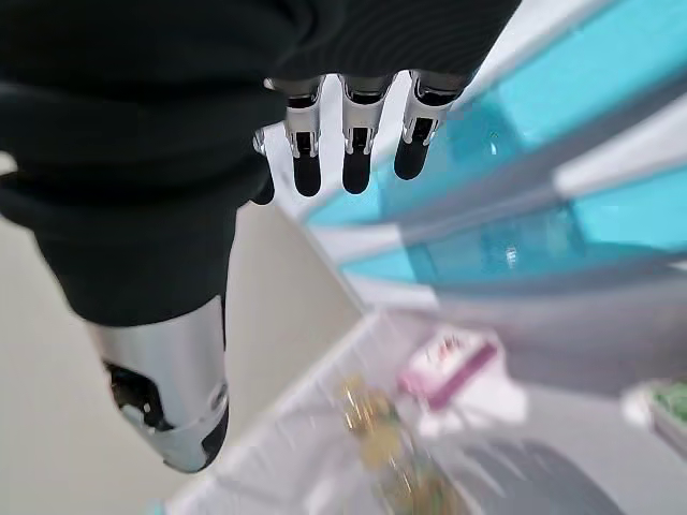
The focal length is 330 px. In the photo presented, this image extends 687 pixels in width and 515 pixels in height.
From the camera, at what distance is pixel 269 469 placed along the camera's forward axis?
0.341 m

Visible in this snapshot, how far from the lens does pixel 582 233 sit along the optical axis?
19.9cm

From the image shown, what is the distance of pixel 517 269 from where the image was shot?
25.4 centimetres

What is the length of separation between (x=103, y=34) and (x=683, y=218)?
0.227 metres

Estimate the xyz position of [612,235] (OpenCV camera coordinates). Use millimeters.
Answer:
(154, -14, 187)

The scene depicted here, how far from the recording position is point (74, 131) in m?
0.045

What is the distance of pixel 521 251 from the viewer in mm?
241

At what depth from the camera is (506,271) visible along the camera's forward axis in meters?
0.262

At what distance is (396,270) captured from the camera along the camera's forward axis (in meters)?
0.392

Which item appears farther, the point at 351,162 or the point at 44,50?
the point at 351,162

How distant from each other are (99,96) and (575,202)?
8.84 inches

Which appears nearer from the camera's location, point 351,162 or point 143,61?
point 143,61

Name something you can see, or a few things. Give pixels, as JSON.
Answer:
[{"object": "yellowish packs", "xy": [371, 414]}, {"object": "pink box", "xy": [446, 359]}]

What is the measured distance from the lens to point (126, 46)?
42mm

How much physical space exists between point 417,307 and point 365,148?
0.333 m

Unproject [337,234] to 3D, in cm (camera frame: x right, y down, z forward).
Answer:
(-0.2, -3.5, 45.3)
